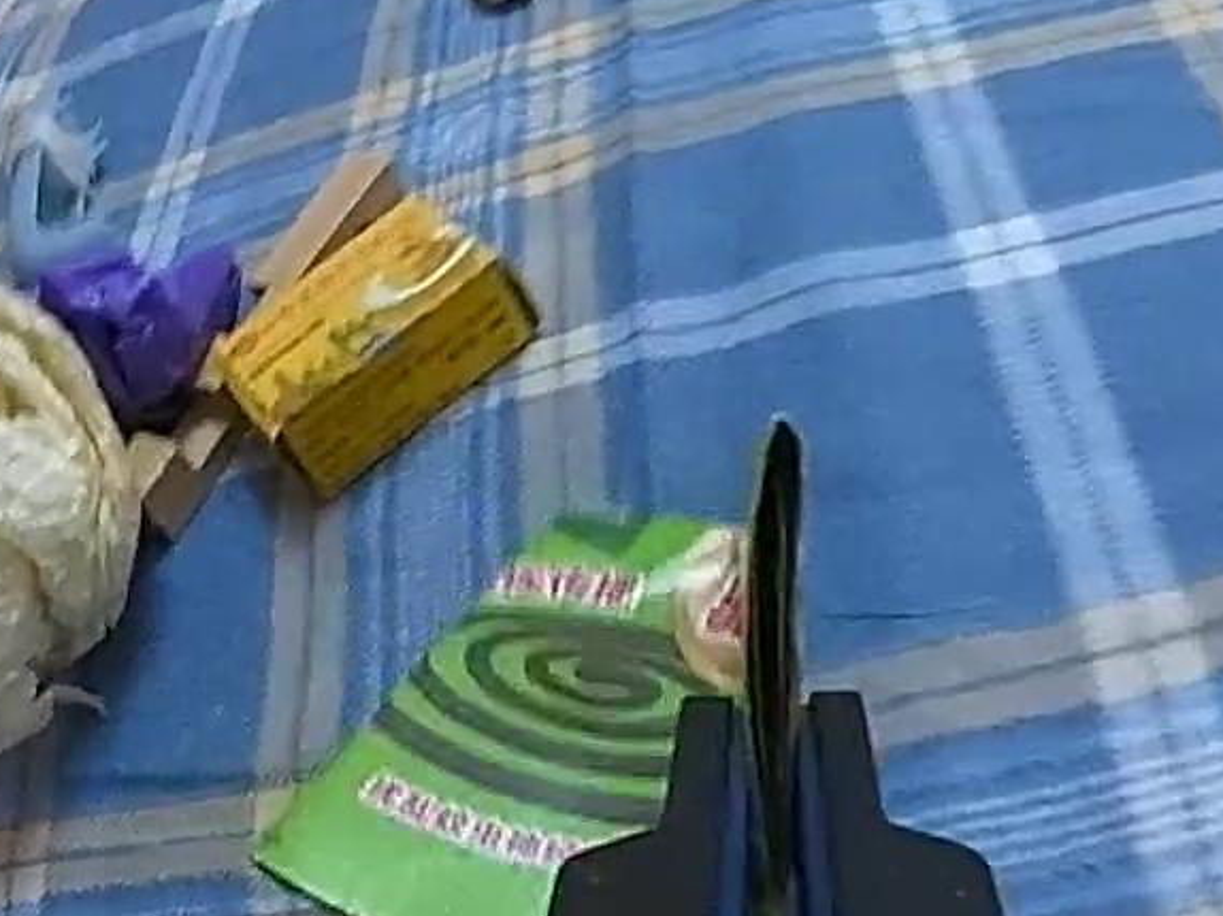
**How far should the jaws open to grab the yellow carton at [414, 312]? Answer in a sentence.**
The width of the yellow carton at [414, 312] is 4.2 cm.

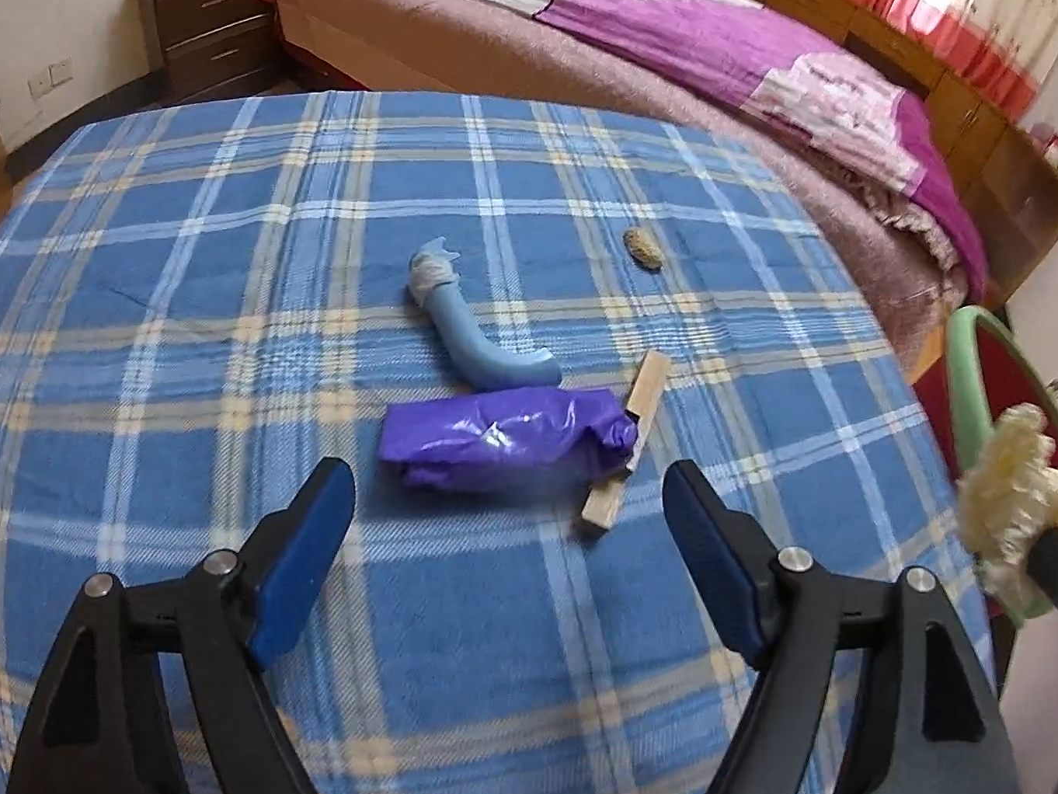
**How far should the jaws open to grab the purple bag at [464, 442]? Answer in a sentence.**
The width of the purple bag at [464, 442] is 2.9 cm.

